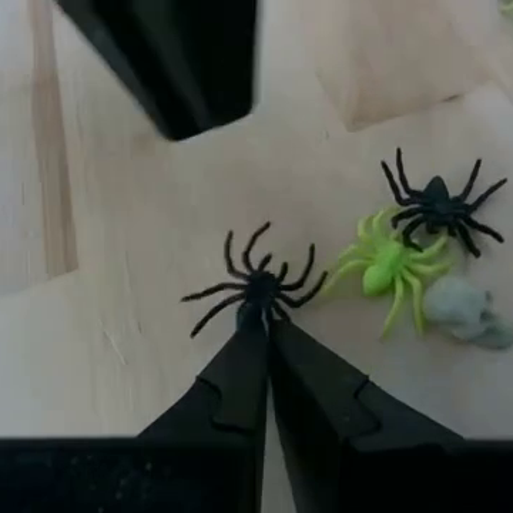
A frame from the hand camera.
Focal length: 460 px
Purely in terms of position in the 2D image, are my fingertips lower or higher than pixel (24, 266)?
Lower
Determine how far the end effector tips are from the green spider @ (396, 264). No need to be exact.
3 centimeters
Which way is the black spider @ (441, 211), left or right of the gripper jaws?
Right
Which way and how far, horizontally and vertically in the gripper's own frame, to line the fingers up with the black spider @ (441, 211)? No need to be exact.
4 centimeters to the right, 3 centimeters up
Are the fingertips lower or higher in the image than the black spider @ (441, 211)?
Lower
